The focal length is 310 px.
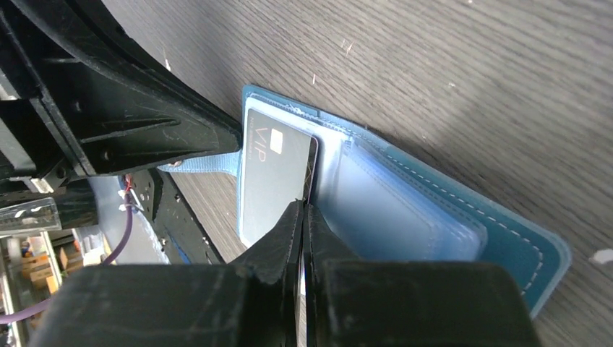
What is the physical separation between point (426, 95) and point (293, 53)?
69 millimetres

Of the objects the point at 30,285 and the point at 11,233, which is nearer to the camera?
the point at 11,233

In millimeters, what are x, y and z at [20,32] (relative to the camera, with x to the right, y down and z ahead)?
(-115, -57, 124)

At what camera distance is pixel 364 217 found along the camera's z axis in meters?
0.121

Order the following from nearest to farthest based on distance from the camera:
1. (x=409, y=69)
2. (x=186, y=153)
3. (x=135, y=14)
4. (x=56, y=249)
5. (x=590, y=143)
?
(x=590, y=143) → (x=409, y=69) → (x=186, y=153) → (x=135, y=14) → (x=56, y=249)

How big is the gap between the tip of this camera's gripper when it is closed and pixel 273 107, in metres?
0.052

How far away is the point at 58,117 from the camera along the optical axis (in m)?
0.144

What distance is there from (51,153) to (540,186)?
0.206 meters

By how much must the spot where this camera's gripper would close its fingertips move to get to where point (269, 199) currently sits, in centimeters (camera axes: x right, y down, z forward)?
(-1.8, -0.3, 2.1)

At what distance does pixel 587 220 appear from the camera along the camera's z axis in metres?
0.081

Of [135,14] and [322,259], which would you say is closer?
[322,259]

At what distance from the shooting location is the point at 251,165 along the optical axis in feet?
0.577

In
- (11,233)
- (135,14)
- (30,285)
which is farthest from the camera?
(30,285)

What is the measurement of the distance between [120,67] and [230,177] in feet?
0.308

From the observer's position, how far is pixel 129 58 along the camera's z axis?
0.156m

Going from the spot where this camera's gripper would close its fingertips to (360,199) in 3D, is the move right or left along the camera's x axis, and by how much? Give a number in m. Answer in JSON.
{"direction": "right", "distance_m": 0.023}

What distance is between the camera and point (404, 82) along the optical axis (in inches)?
4.30

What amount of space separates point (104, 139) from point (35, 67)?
0.045 meters

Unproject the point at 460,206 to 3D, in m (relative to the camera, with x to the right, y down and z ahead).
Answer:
(0.048, 0.010, 0.099)

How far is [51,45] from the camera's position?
136mm

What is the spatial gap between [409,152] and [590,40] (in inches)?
2.18

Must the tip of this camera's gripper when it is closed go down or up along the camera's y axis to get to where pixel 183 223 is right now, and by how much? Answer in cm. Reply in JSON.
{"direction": "down", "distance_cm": 3.1}

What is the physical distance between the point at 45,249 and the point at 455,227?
4532mm

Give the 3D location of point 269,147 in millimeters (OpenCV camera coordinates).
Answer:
(-20, -14, 160)

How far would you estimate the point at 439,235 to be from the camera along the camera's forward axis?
0.316 ft

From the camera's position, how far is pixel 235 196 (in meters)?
0.216

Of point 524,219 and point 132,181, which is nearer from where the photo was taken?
point 524,219
